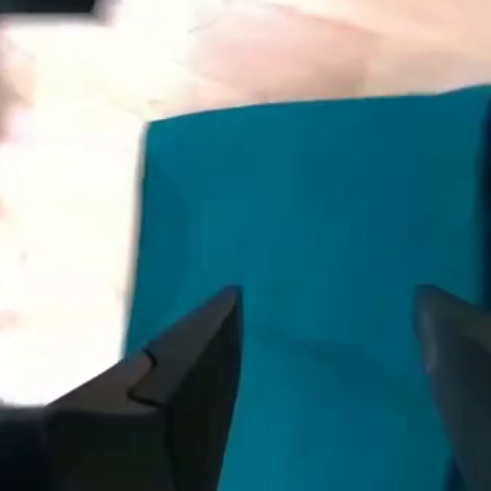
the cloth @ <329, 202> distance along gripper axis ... 111 millimeters
